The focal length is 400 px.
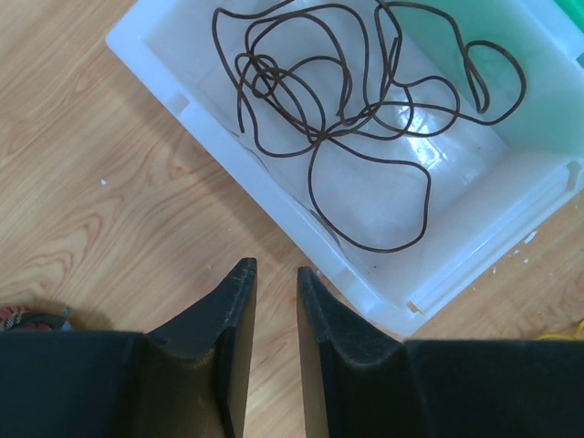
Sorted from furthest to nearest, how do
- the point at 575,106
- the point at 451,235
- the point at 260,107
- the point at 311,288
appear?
the point at 260,107 → the point at 451,235 → the point at 575,106 → the point at 311,288

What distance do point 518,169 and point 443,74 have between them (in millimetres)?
62

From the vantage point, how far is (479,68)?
0.180 m

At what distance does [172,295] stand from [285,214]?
11.9cm

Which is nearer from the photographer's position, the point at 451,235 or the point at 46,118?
the point at 451,235

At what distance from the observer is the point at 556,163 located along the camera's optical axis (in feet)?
0.577

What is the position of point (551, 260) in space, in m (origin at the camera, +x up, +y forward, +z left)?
(-0.023, 0.223, -0.145)

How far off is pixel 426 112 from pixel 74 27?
0.652 feet

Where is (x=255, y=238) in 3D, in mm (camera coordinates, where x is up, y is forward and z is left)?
(-11, 225, 21)

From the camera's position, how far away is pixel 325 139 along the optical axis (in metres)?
0.209

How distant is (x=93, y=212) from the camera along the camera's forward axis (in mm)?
225

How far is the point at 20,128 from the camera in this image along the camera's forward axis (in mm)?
220

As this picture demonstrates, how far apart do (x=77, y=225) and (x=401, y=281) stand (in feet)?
0.606

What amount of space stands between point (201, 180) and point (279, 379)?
0.415 ft

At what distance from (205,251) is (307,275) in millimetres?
112

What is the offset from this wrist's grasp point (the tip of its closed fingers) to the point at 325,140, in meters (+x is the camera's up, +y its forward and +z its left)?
(0.063, 0.066, -0.024)

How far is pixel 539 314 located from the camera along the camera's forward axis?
0.227 m

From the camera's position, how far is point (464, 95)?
8.24 inches

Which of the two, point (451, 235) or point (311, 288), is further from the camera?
point (451, 235)

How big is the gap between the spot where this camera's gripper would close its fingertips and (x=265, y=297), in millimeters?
85

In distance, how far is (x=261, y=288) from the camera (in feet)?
0.750

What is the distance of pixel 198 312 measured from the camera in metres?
0.094

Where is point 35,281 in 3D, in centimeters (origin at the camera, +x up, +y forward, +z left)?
(-3.8, 23.1, 15.6)

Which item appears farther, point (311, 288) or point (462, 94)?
point (462, 94)

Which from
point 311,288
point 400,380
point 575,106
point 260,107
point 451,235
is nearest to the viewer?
point 400,380

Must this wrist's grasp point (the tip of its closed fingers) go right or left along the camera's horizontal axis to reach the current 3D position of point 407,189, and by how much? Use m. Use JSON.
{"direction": "right", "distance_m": 0.069}

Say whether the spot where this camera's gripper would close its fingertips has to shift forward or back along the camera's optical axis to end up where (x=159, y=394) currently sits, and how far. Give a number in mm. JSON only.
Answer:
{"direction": "back", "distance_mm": 109}
